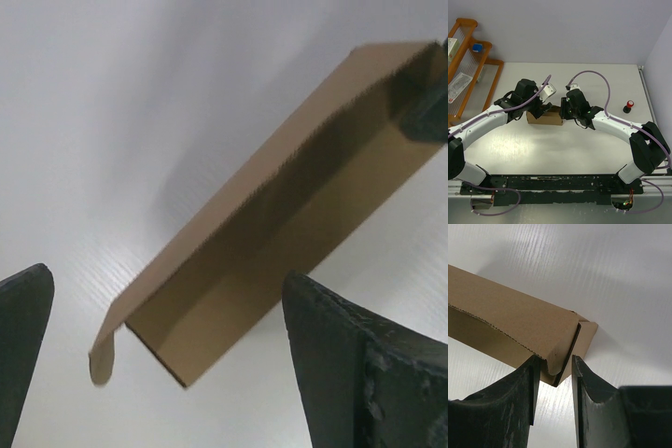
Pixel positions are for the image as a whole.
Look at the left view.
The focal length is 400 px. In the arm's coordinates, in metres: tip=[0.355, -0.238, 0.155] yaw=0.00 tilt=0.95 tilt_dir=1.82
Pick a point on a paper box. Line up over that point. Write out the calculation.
Paper box: at (275, 234)
Spot straight below the gripper: (195, 266)
Offset right in the image ≈ 0.035 m
Offset up in the image ≈ 0.015 m
Image right, in the arm's axes = (cos(yaw), sin(yaw)) = (cos(0.00), sin(0.00)) = (1.000, 0.000)
Image up, in the arm's axes = (-sin(yaw), cos(yaw)) = (0.000, 1.000)
Move = offset right * image right + offset up * image up = 0.035 * (1.000, 0.000) + 0.015 * (0.000, 1.000) = (0.035, 0.015) m
Target = tip + move = (0.355, -0.238) + (0.035, 0.015) = (0.390, -0.223) m
Distance to move = sqrt(0.035^2 + 0.015^2) = 0.038 m
Lined up before the move (within 0.02 m)? 0.038 >= 0.02, so no
